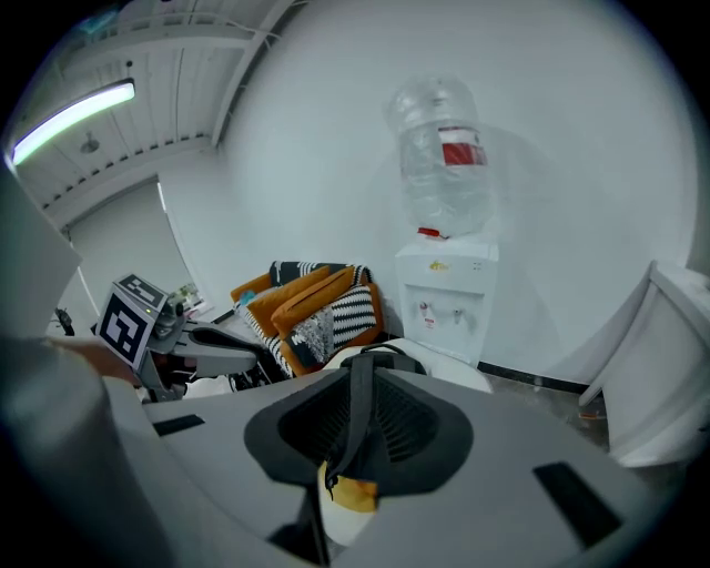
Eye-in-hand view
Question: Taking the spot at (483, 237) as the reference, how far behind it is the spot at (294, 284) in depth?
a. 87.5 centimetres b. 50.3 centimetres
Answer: b

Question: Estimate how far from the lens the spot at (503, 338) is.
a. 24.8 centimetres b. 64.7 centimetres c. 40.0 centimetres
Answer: b

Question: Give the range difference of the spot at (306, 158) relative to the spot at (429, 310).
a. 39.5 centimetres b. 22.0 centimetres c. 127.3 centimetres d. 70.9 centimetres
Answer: a

